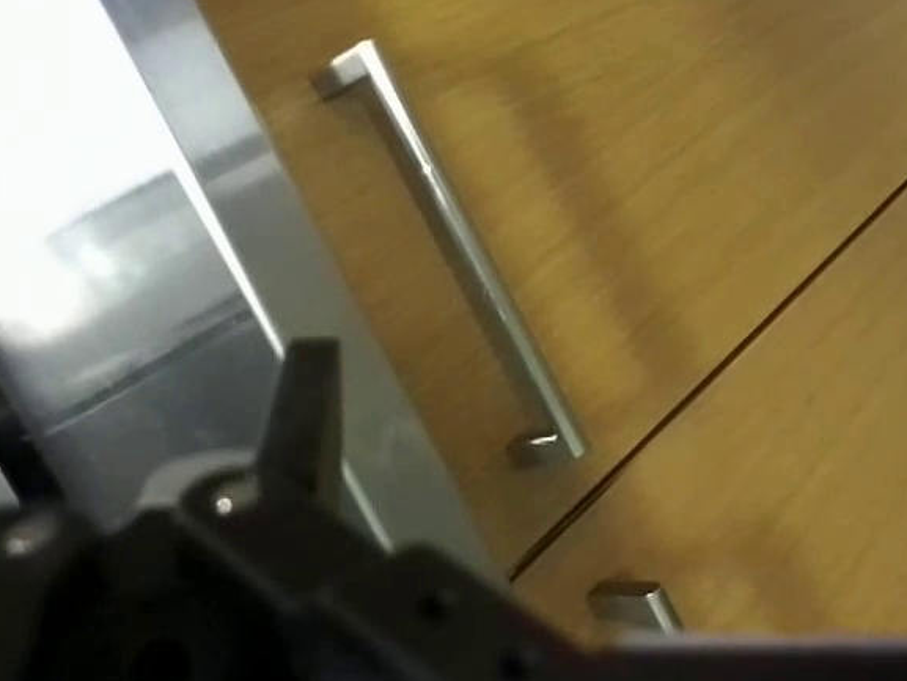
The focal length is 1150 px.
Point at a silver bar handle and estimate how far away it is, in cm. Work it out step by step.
Location: (627, 600)
Edges: (590, 607), (673, 607)
Span in the image = 673 - 590 = 83 px
Real span ≈ 3.2 cm
Distance = focal length * real span / span in the image = 1150 * 3.2 / 83 = 44.3 cm
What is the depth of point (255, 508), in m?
0.113
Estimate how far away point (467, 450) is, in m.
0.433
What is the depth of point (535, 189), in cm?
50.3
